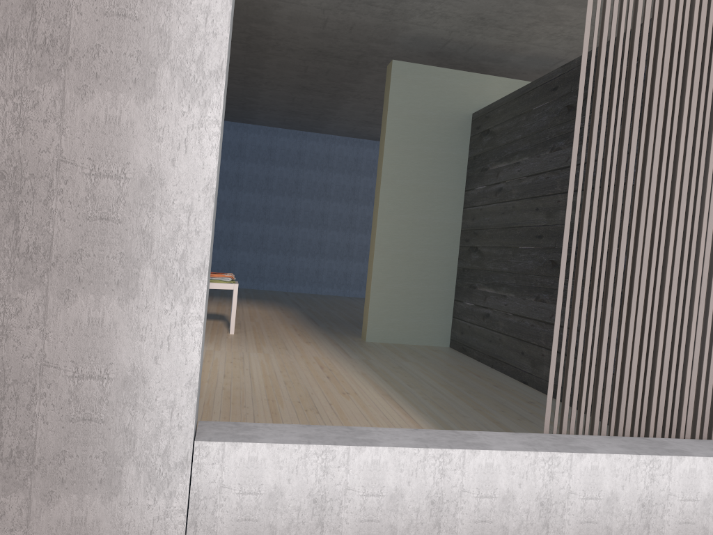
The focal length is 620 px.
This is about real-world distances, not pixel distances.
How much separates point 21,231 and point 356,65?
18.2 ft

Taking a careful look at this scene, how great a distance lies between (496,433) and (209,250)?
106cm

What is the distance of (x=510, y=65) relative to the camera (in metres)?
6.11

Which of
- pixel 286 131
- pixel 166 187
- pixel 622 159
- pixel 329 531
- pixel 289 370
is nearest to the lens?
pixel 166 187

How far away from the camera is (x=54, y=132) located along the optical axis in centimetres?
149

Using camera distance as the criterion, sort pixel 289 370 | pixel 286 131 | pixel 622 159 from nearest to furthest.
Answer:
pixel 622 159 < pixel 289 370 < pixel 286 131

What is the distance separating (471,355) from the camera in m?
5.15

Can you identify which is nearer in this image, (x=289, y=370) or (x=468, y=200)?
(x=289, y=370)

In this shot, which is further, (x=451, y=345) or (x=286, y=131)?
(x=286, y=131)

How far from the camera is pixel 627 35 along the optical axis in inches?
79.3

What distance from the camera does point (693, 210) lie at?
2119 mm

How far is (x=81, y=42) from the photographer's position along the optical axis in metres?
1.50

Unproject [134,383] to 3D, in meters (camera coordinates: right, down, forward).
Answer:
(-0.56, 0.29, 1.55)

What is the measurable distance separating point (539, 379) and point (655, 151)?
227 cm

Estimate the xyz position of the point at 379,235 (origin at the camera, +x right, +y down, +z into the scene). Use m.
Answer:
(0.20, -0.29, 5.51)

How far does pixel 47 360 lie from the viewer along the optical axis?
151cm

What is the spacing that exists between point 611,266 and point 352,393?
1790mm

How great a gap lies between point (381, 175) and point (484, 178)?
35.7 inches

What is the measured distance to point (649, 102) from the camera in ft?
6.84

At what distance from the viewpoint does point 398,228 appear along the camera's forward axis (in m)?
5.54

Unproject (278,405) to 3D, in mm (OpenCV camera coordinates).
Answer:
(-383, 679, 3048)

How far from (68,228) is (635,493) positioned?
1.76 m

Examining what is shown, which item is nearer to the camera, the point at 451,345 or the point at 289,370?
the point at 289,370
